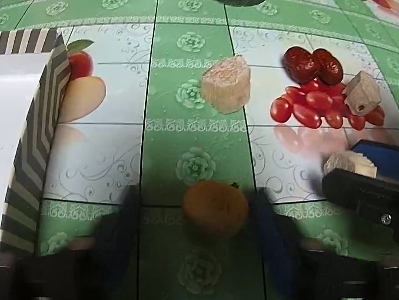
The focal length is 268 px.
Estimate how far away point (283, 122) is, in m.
0.155
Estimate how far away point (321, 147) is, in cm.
14.7
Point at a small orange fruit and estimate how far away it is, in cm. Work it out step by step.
Pixel: (215, 209)
Edges: (182, 200), (247, 216)
Size in the image = √((247 - 182)² + (216 - 200)²) = 67 px
True size ≈ 2.8 cm
Depth = focal length × true size / size in the image = 268 × 2.8 / 67 = 11.2 cm
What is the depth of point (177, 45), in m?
0.184
